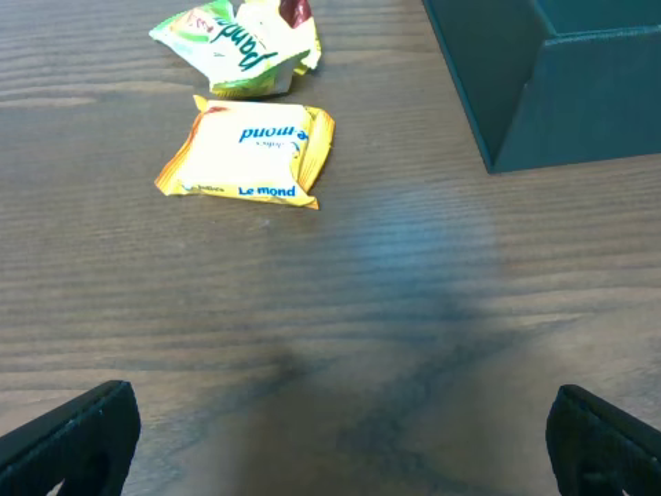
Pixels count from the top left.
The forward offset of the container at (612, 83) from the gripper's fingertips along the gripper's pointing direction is 123 millimetres.
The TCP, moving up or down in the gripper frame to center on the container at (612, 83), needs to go 53 millimetres up.
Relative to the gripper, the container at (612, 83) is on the right.
